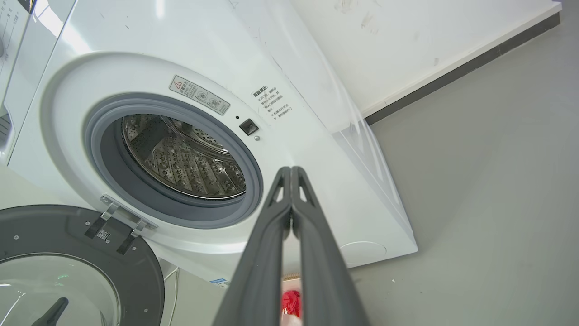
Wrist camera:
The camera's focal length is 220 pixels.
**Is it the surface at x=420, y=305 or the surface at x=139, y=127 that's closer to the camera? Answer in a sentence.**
Between the surface at x=420, y=305 and the surface at x=139, y=127, the one closer to the camera is the surface at x=420, y=305.

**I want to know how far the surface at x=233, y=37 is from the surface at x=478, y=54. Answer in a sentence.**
The segment joining the surface at x=233, y=37 and the surface at x=478, y=54 has a length of 90.2 cm.

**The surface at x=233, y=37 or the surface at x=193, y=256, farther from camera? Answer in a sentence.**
For the surface at x=233, y=37 versus the surface at x=193, y=256, the deeper object is the surface at x=193, y=256.

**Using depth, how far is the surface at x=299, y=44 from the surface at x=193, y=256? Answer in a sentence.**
As the crow flies, the surface at x=299, y=44 to the surface at x=193, y=256 is 59.5 cm.

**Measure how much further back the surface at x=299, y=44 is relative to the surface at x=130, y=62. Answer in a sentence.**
The camera's distance to the surface at x=299, y=44 is greater than its distance to the surface at x=130, y=62 by 14.6 cm.

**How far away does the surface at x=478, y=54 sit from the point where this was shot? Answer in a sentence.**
The surface at x=478, y=54 has a depth from the camera of 74.0 cm.

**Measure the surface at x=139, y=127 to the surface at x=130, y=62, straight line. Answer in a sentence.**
The vector from the surface at x=139, y=127 to the surface at x=130, y=62 has a length of 43.8 cm.

